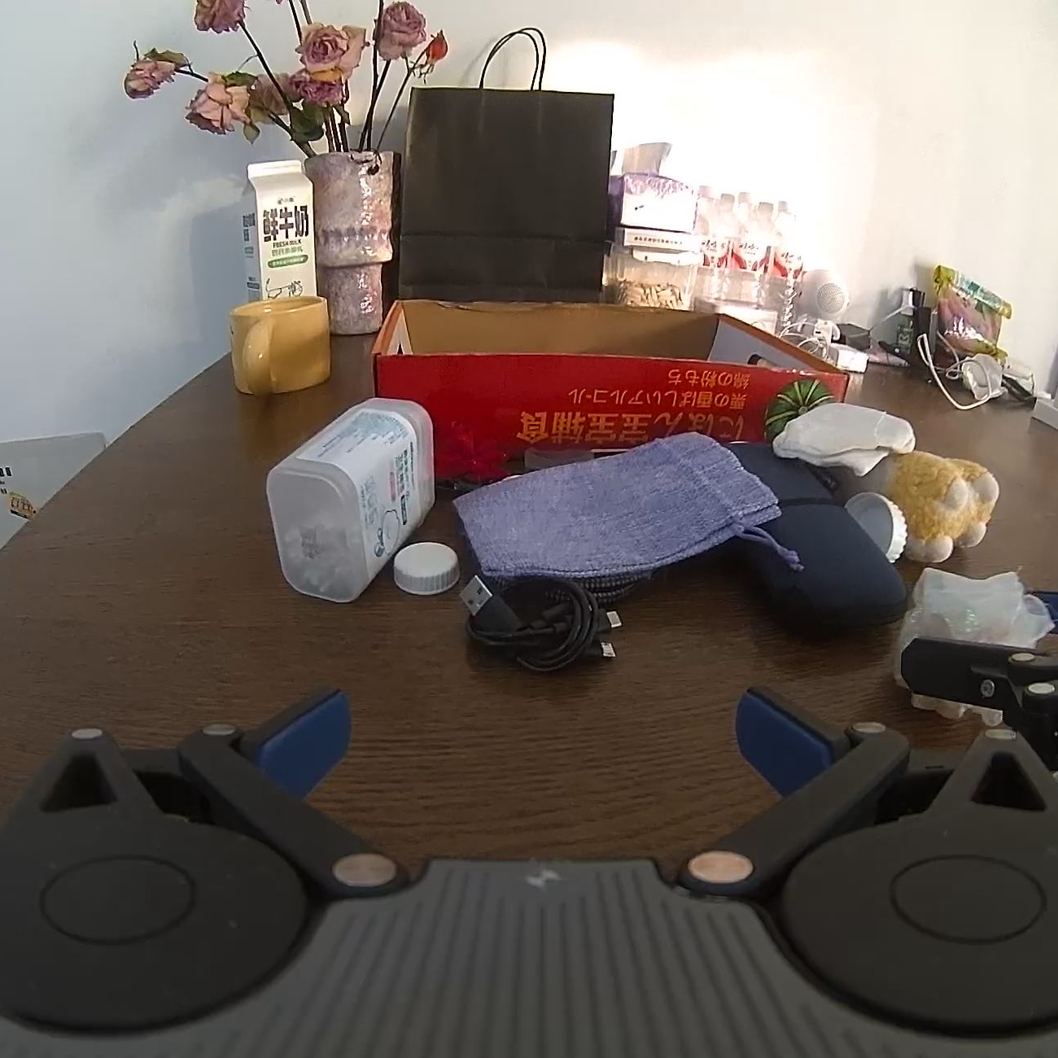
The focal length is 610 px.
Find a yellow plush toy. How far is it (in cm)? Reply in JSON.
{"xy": [944, 497], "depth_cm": 27.5}
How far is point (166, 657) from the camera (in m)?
0.21
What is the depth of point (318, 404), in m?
0.47
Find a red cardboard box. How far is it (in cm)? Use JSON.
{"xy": [505, 380], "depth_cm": 35.1}
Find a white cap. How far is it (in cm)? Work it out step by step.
Location: (424, 567)
Endpoints: (394, 571), (458, 566)
Span in the image = √((458 - 394)² + (571 - 566)²) = 64 px
Physical span ≈ 2.8 cm
Depth = focal length · physical span / span in the image = 610 · 2.8 / 64 = 26.7 cm
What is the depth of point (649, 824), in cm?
16.8
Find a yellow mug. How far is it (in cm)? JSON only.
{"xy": [279, 336], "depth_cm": 46.8}
